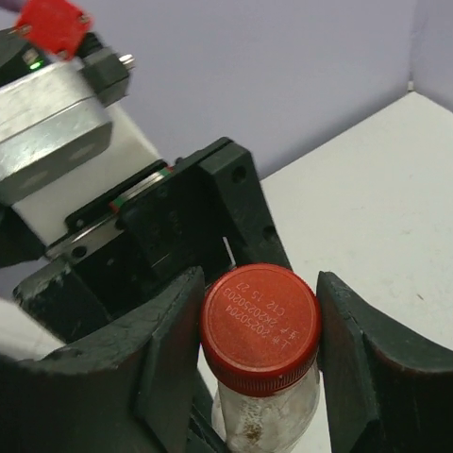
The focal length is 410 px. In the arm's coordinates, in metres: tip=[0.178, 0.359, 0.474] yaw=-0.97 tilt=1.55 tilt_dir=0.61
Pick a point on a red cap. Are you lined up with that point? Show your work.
Red cap: at (260, 311)
Spot straight below the gripper: (259, 276)
Gap right in the image ~ 0.003 m
Gap up in the image ~ -0.019 m
Image right, in the arm's axes = (cos(yaw), sin(yaw)) = (cos(-0.97), sin(-0.97)) = (0.565, -0.825)
Image up, in the arm's axes = (-sin(yaw), cos(yaw)) = (0.825, 0.565)
Move = gap right * image right + gap up * image up = 0.003 * (0.565, -0.825) + (-0.019) * (0.825, 0.565) = (-0.014, -0.013) m
Goal = tip + move = (0.178, 0.359) + (-0.014, -0.013) = (0.164, 0.346) m
Length of the move = sqrt((-0.014)**2 + (-0.013)**2) = 0.019 m
Lined up (within 0.02 m)? 0.019 < 0.02, so yes
